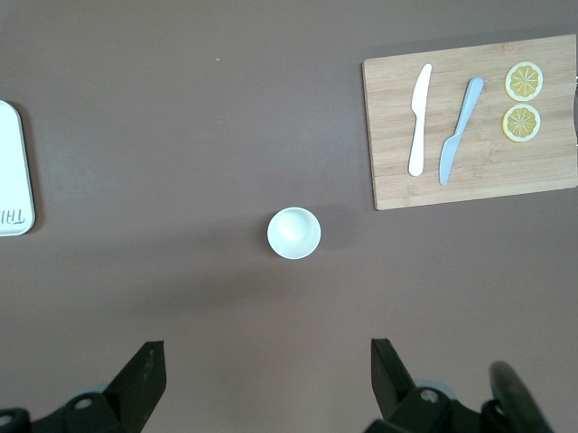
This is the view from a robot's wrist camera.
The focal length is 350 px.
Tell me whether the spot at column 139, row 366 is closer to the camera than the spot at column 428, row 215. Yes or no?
Yes
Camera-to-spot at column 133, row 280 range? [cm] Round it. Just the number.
59
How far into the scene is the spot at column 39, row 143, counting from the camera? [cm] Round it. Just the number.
57
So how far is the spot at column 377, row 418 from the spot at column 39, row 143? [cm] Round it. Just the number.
75
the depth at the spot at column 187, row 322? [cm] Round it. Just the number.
60
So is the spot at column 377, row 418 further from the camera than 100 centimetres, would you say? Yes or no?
No
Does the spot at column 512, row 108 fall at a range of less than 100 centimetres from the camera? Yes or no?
Yes
